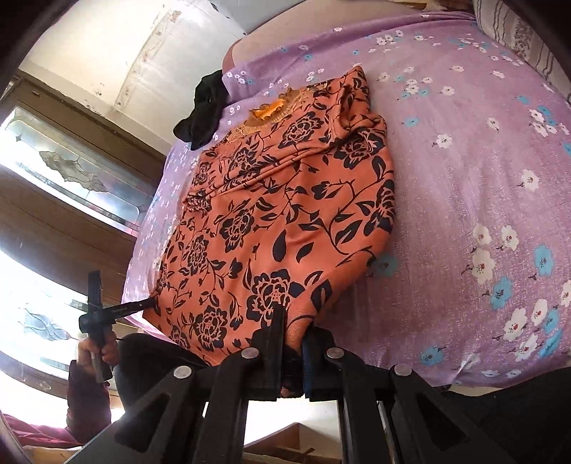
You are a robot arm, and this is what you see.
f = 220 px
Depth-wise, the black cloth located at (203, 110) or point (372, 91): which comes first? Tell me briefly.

point (372, 91)

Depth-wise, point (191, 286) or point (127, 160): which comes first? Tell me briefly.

point (191, 286)

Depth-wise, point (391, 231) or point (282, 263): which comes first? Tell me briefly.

point (391, 231)

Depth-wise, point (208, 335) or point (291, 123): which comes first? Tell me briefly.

point (208, 335)

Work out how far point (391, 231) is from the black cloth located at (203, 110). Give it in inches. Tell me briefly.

My estimate is 31.7 in.

